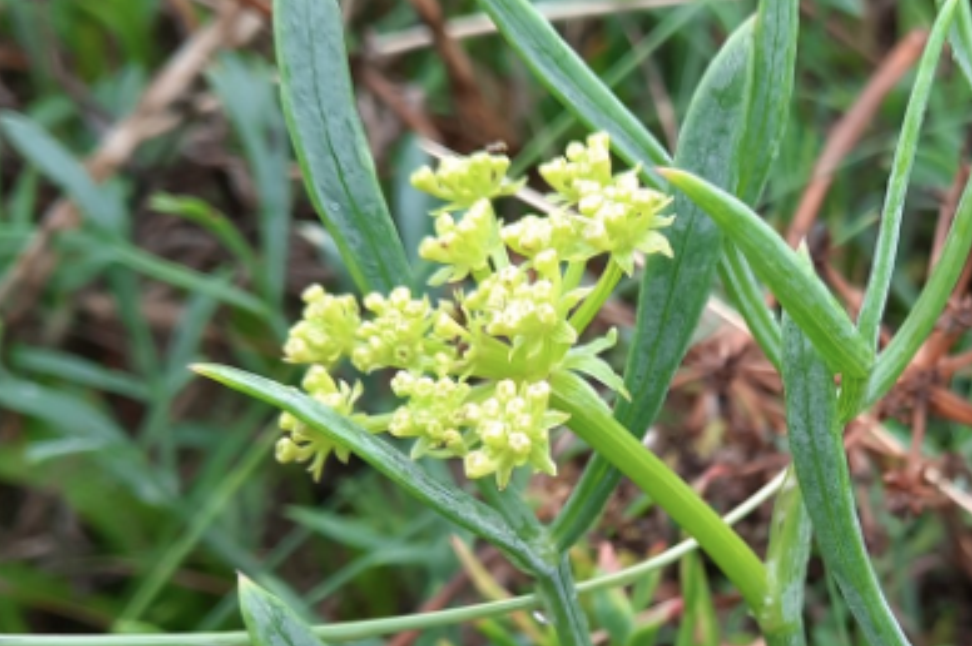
- the lance-shaped leaf at pixel 672,274 major axis length (centimetres): 5.2
- camera depth of the lance-shaped leaf at pixel 672,274 (centimetres): 22.6
- the clustered floret at pixel 479,314 → the yellow-green flower at pixel 467,179 length (centimetres): 1.5
